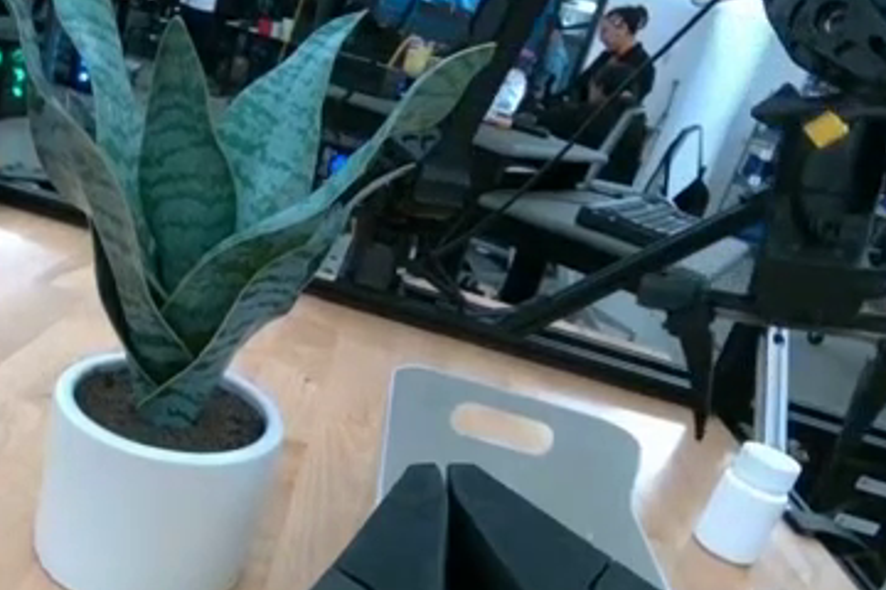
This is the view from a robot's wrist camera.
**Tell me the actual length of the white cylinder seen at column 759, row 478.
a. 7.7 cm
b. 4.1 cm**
a. 7.7 cm

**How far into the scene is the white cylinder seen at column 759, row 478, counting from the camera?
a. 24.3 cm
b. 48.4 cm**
b. 48.4 cm

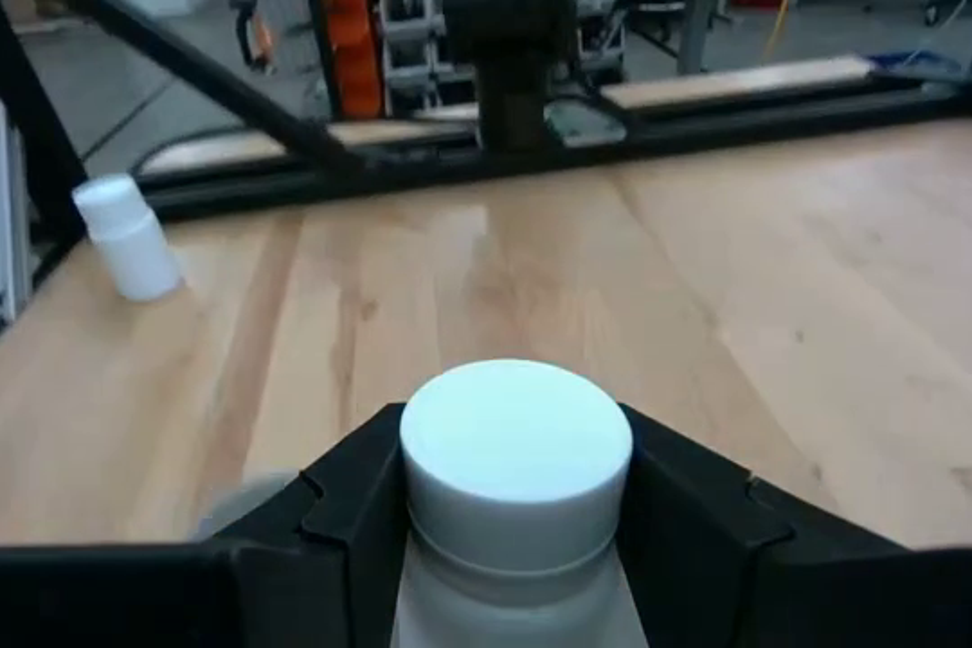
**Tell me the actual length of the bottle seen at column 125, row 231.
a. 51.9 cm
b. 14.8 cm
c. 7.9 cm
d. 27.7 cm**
c. 7.9 cm

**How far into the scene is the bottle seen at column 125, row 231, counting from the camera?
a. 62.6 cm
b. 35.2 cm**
b. 35.2 cm

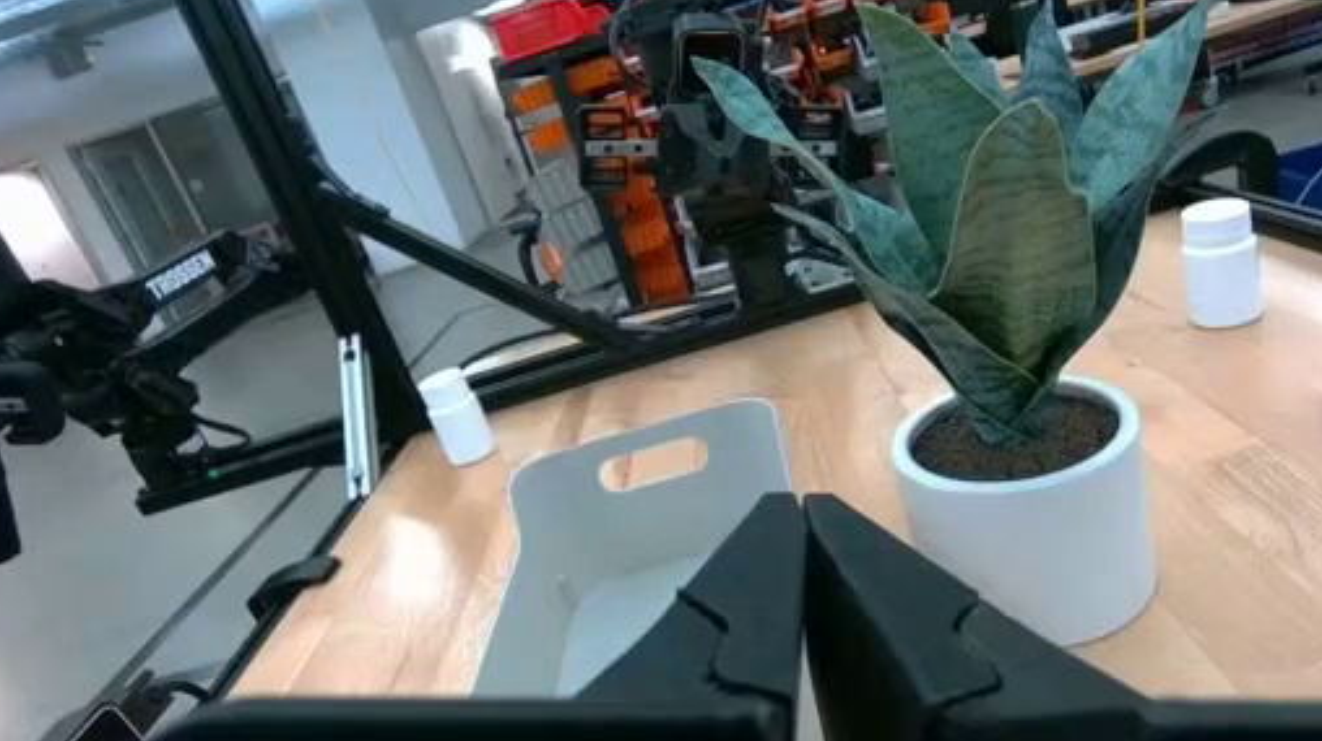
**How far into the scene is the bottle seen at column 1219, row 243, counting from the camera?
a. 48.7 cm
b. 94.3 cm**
a. 48.7 cm

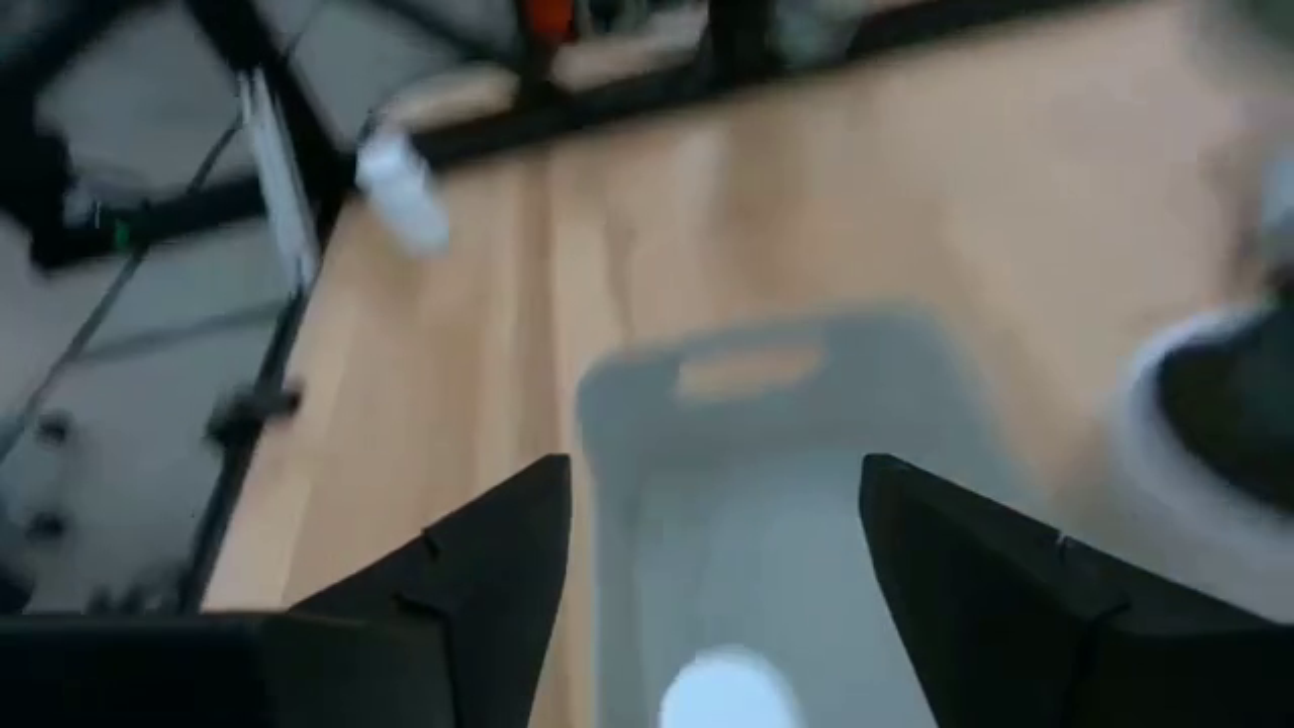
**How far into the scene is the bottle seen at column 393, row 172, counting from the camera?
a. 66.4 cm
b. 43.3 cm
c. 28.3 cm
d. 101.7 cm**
b. 43.3 cm

